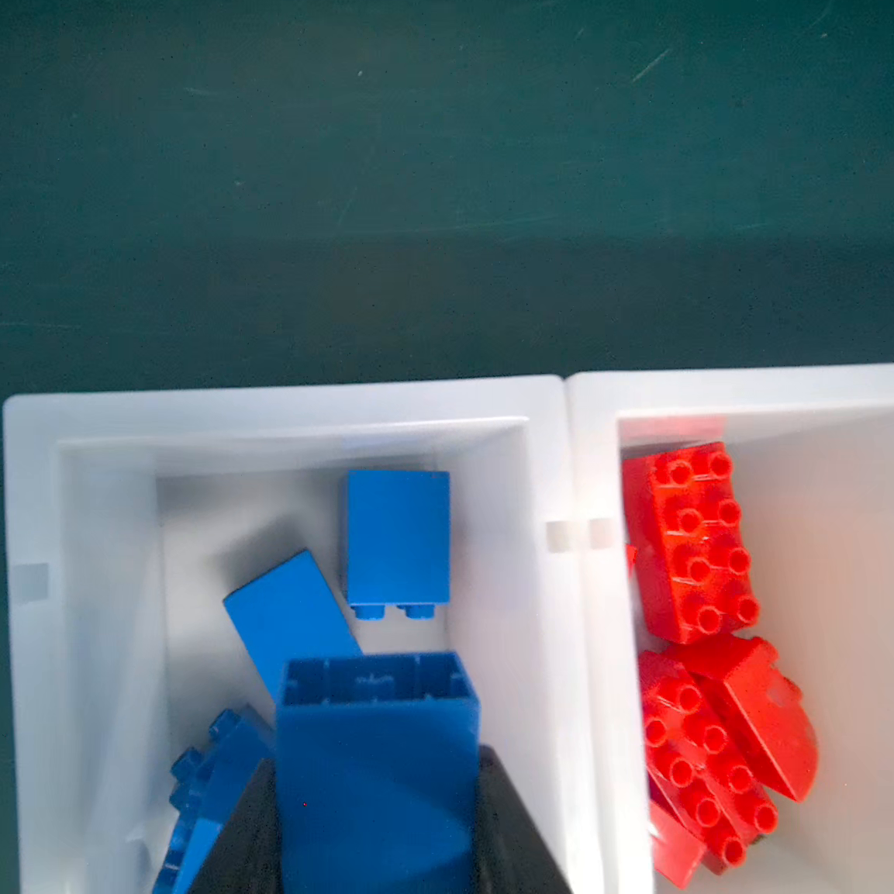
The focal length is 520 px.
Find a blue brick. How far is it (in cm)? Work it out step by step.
Position in the image: (378, 717)
Edges: (277, 773), (478, 773)
Apparent size = 478 - 277 = 201 px
Actual size ≈ 3.0 cm
Distance = focal length × actual size / apparent size = 520 × 3.0 / 201 = 7.8 cm
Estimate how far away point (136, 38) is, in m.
0.193
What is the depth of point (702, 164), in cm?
22.2
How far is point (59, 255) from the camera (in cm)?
18.5
